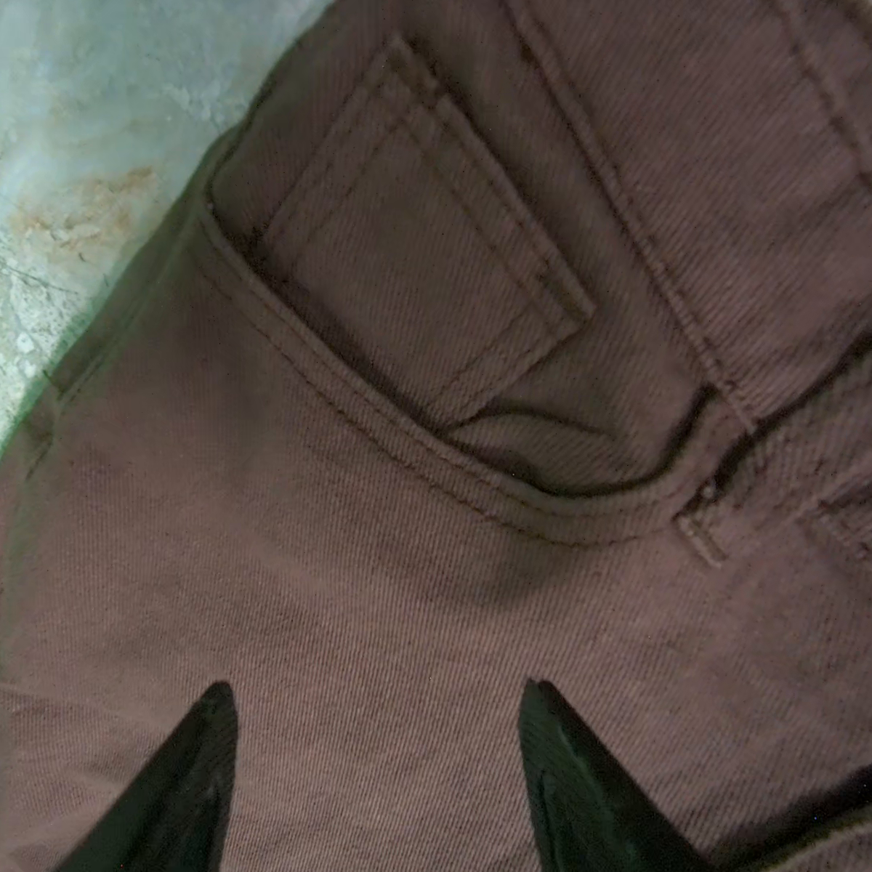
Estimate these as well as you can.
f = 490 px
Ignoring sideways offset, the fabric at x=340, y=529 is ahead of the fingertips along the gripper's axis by 4 centimeters.
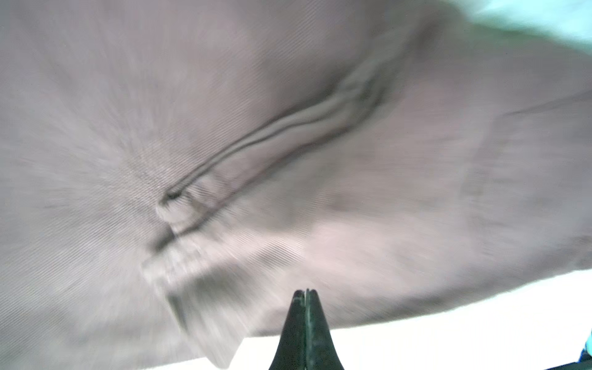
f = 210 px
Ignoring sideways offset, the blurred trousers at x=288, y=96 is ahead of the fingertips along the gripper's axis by 9 centimeters.
